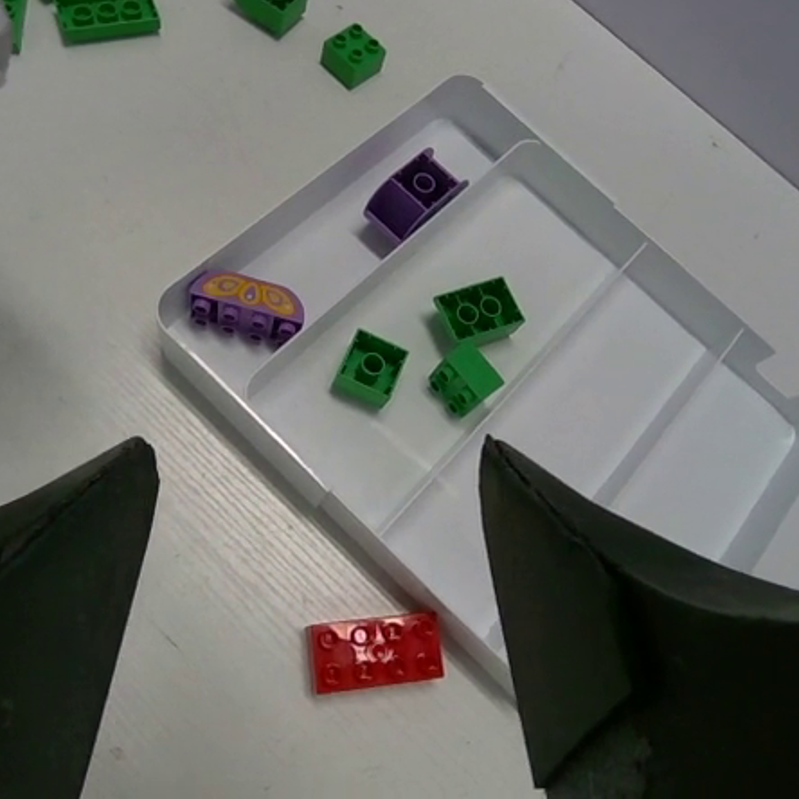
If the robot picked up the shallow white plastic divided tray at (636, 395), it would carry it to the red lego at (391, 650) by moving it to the left in the frame.
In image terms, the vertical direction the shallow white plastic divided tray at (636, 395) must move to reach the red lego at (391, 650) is down.
